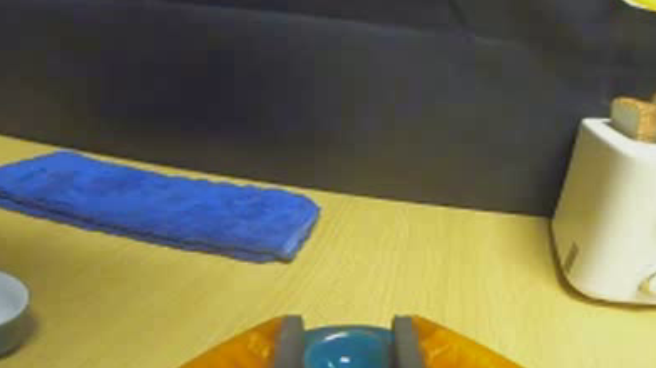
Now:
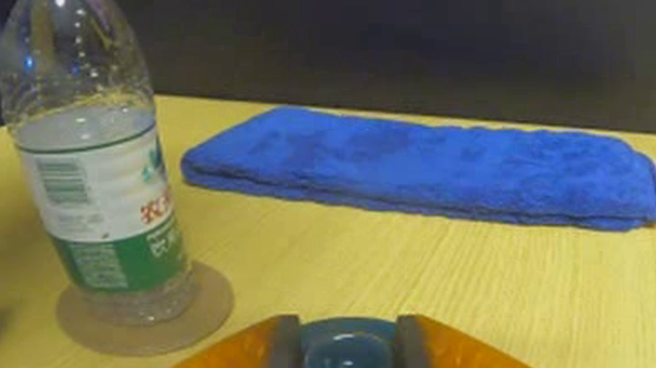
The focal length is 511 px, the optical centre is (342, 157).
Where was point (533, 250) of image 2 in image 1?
[168, 265]
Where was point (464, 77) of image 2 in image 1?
[195, 138]
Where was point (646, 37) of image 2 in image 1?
[346, 107]
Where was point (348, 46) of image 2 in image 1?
[113, 107]
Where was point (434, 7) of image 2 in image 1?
[172, 80]
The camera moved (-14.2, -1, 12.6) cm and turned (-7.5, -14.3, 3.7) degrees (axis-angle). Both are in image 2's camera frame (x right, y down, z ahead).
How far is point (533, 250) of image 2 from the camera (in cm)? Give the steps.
In image 1: (168, 265)
Lens distortion: too large to triangulate
Depth by eye ≈ 27.1 cm
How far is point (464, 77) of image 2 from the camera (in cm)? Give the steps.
In image 1: (195, 138)
Lens distortion: too large to triangulate
Depth by eye ≈ 46.0 cm
